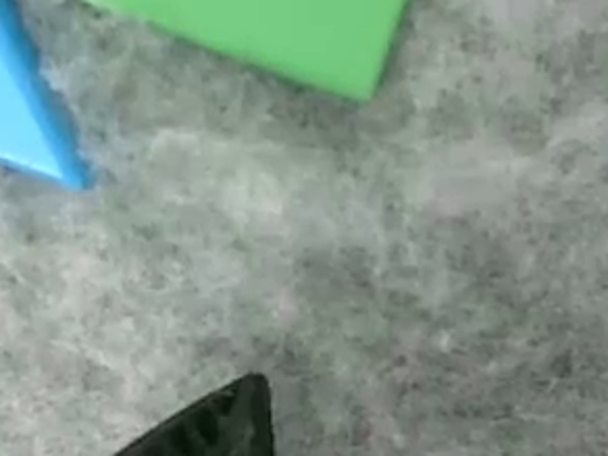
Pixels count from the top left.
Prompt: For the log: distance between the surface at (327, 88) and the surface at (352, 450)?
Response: 4.9 cm

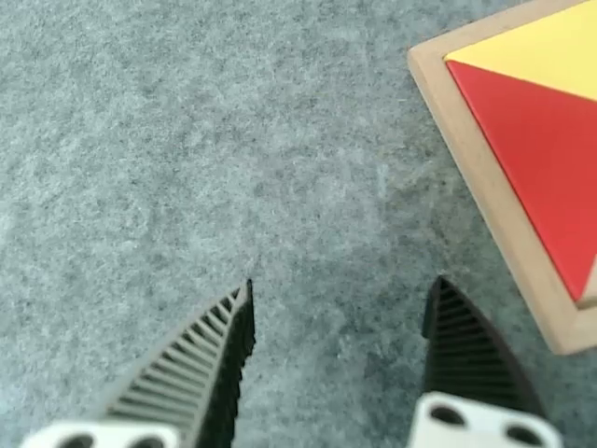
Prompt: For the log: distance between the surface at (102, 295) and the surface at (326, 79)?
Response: 12.2 cm

